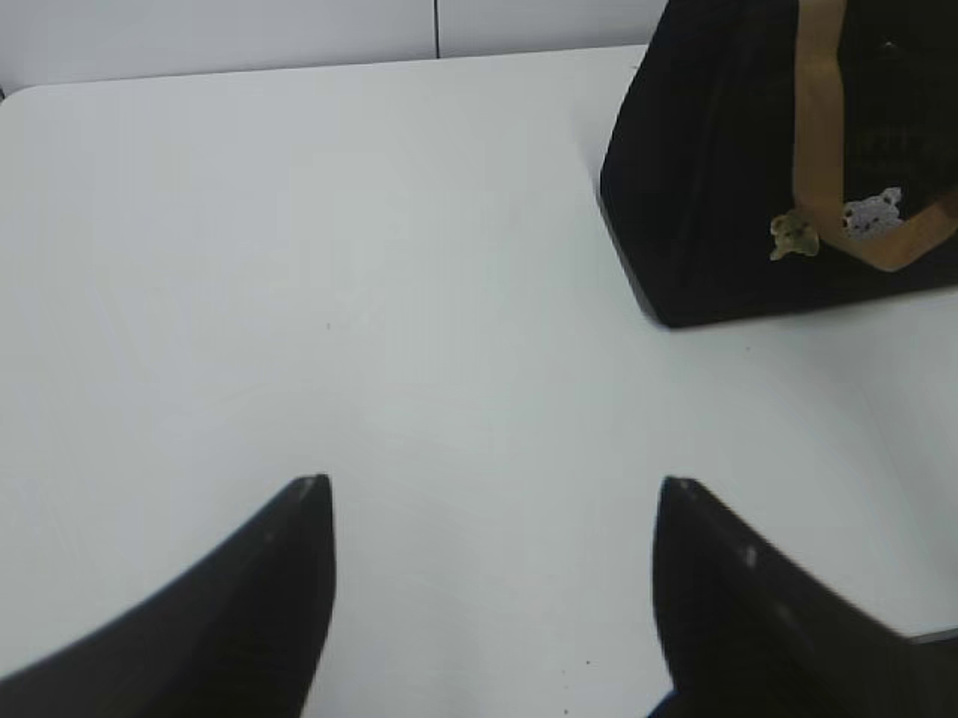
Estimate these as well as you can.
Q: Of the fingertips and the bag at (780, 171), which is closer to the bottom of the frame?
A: The fingertips.
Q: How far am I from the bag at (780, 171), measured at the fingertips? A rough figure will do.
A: 15 in.
